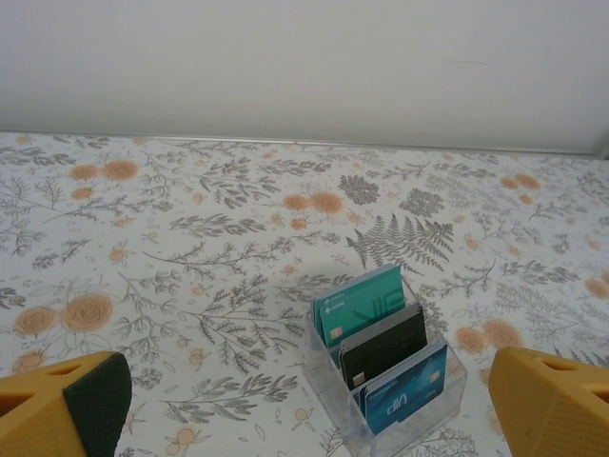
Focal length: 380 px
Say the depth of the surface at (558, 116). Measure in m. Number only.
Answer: 0.698
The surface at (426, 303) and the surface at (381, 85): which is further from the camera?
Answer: surface at (381, 85)
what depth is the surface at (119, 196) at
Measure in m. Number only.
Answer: 0.438
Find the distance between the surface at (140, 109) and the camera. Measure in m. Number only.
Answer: 0.554
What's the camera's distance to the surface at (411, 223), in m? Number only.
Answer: 0.489
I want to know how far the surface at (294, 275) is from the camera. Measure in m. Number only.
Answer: 0.401
